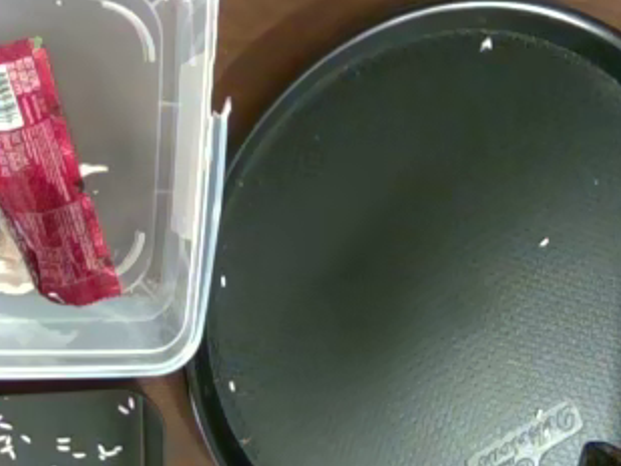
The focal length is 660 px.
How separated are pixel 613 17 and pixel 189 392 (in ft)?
1.140

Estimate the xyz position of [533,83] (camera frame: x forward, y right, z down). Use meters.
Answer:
(0.409, 0.134, -0.091)

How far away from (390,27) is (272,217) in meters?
0.123

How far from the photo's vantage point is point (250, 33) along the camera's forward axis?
0.361 m

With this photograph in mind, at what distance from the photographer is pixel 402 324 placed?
0.404 meters

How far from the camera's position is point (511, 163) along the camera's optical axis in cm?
41.2

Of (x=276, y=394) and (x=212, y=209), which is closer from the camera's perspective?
(x=212, y=209)

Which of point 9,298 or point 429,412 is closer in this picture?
point 9,298

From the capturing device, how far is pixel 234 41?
35.9 cm

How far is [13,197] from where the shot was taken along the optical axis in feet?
0.983

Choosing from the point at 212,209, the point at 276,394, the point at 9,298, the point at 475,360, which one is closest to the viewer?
the point at 212,209

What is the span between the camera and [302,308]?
385 mm

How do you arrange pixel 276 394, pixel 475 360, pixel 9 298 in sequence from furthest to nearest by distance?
pixel 475 360, pixel 276 394, pixel 9 298

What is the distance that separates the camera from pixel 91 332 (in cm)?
30.3

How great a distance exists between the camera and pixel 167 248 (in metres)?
0.320

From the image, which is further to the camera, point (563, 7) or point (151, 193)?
point (563, 7)

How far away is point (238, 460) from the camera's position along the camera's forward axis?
0.377 meters

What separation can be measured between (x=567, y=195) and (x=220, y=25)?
0.240m

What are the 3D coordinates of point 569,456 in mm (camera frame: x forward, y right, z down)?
(449, 174, 152)

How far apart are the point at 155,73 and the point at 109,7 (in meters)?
0.041

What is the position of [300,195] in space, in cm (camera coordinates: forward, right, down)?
(37.7, -0.7, -2.1)

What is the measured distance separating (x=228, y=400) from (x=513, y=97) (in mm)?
250

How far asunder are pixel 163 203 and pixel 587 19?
26.6 centimetres
